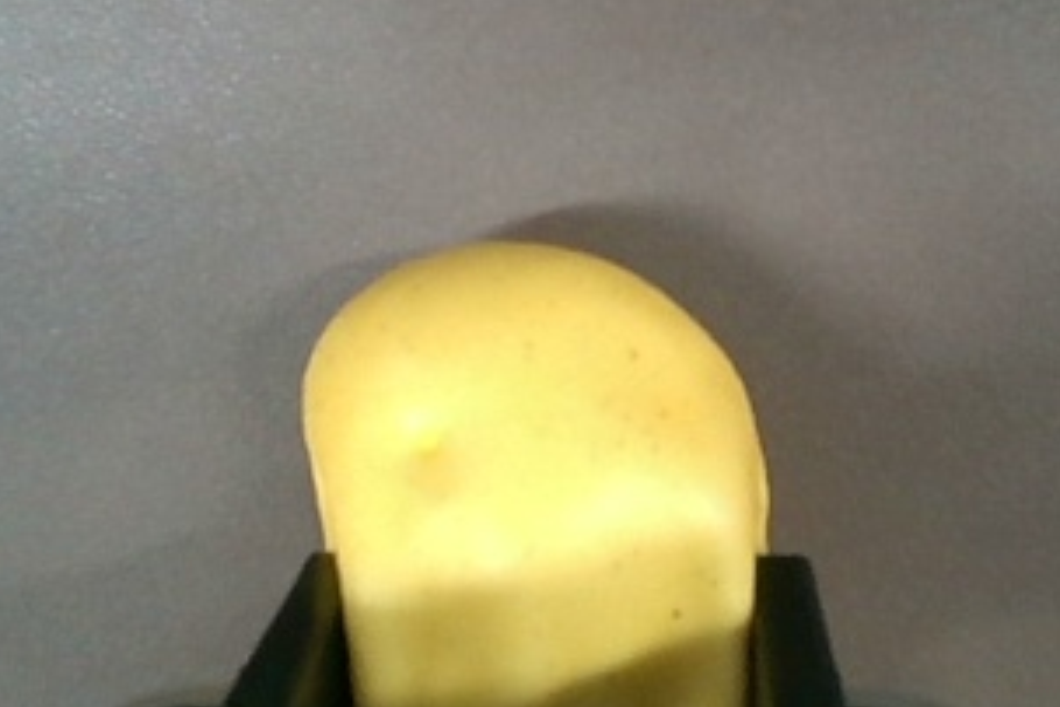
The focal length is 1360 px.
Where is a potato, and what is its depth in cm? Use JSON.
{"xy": [536, 460], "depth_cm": 13.8}
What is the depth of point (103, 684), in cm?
18.8
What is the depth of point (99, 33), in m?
0.177
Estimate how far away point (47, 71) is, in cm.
17.7
